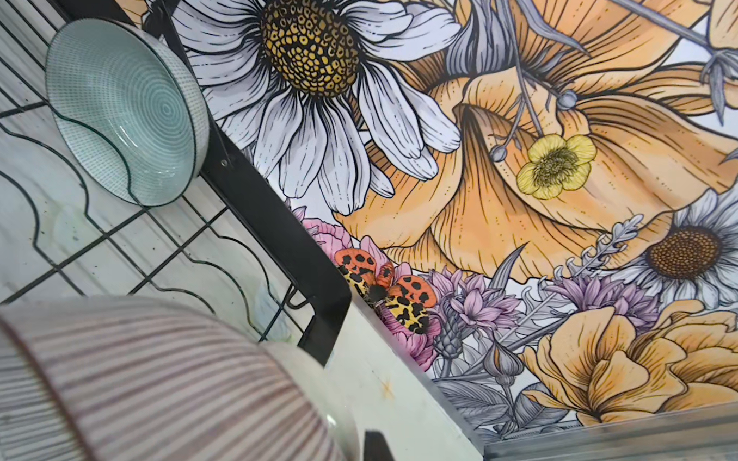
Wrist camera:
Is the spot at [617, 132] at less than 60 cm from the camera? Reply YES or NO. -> YES.
